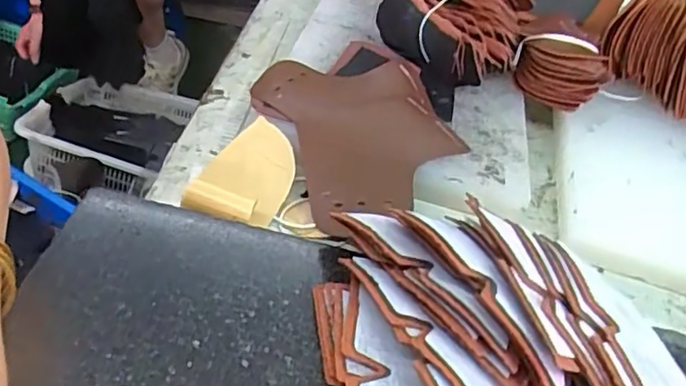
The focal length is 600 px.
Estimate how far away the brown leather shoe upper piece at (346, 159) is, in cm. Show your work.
Edge pixels: (263, 72), (348, 236)
Real span ≈ 13.8 cm
Apparent span = √((348 - 263)² + (236 - 72)²) = 185 px
Distance from the camera = focal length × real span / apparent span = 600 × 13.8 / 185 = 44.8 cm
